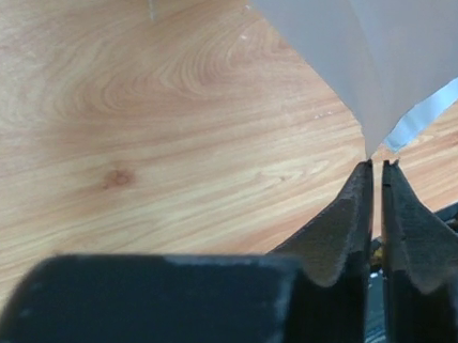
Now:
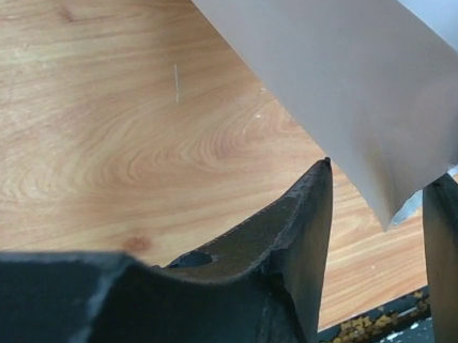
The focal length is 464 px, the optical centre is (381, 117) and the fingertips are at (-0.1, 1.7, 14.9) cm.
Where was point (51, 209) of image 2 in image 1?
[20, 141]
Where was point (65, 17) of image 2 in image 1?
out of view
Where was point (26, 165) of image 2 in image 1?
out of view
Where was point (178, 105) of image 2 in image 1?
[153, 24]
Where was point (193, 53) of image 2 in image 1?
out of view
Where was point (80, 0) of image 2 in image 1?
out of view
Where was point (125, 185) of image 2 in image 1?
[101, 114]
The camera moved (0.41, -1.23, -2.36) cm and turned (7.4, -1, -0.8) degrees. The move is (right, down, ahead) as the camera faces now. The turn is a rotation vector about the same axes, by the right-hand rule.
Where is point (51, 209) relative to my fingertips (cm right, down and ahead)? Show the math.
Same point in image 1: (20, 141)
Lens distortion: small
Without the rotation = (20, 141) rotated by (-7.4, 1, 0.8) degrees = (27, 196)
Parallax in x = 27 − 51 = -24 px
Pixels from centre = 27 − 381 = -354 px
Depth = (focal length × move right − pixels from centre × move ahead) / parallax = (464 × 0.41 − (-354) × (-2.36)) / (-24) = (190.24 − 835.44) / (-24) = -645.2 / (-24) = 26.9 cm
Right of the camera ≈ -19.4 cm
Down from the camera ≈ 5.4 cm
From the fingertips = (right, down, depth) − fingertips = (-19.4, 5.4, 26.9) − (-0.1, 1.7, 14.9) = (-19.3, 3.7, 12.0) cm
Between the fingers? no
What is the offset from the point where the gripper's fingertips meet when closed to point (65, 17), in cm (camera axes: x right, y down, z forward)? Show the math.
Same point in image 1: out of view, so can't triangulate
Depth ≈ 24.7 cm
Right of the camera ≈ -17.1 cm
Down from the camera ≈ -5.4 cm
From the fingertips = (right, down, depth) − fingertips = (-17.1, -5.4, 24.7) − (-0.1, 1.7, 14.9) = (-17.0, -7.1, 9.8) cm
Between the fingers? no
